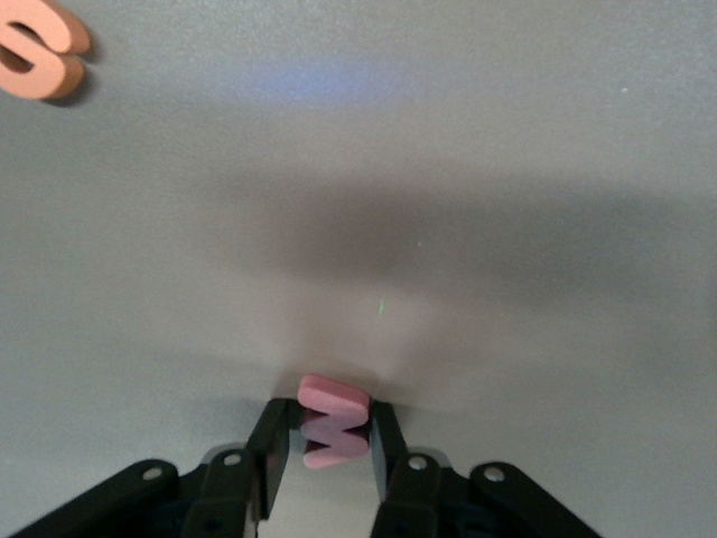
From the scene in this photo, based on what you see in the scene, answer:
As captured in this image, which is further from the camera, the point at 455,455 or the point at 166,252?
the point at 455,455

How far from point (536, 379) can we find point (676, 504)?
82 millimetres

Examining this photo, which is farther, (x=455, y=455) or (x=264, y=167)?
(x=455, y=455)

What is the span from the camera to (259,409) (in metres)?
0.16

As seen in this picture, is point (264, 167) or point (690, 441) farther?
point (690, 441)

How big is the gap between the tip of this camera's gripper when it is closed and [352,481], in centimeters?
2.3

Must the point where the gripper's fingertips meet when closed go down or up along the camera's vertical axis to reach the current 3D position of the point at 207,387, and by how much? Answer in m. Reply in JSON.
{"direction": "up", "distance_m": 0.018}

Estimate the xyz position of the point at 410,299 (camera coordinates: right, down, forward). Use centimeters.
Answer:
(1.6, 0.9, 13.8)

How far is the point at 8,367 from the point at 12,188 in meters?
0.07

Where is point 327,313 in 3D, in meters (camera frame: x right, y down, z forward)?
(-0.011, 0.014, 0.141)

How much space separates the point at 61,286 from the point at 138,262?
1.16 inches

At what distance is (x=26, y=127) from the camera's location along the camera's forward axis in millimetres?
123

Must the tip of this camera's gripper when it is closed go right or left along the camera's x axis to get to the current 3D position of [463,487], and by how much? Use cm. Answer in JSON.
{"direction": "right", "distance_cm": 3.8}

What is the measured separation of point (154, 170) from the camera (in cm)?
12.6

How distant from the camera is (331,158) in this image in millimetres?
123

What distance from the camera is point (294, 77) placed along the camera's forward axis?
11.5cm

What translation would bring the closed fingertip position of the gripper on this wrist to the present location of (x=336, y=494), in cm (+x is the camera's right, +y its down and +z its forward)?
(0.1, 2.9, 0.6)

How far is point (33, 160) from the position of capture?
127mm

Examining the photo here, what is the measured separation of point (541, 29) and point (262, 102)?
7.5cm

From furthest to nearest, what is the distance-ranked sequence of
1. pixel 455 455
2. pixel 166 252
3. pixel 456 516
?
pixel 455 455
pixel 166 252
pixel 456 516

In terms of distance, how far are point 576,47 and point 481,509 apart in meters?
0.12

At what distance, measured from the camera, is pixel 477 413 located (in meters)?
0.15

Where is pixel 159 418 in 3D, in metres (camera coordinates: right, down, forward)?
(-0.075, 0.055, 0.160)

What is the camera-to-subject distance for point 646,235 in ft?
0.41

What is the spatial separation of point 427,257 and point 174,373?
0.10 metres

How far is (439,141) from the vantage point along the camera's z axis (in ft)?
0.39

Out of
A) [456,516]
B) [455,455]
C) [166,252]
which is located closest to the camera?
[456,516]
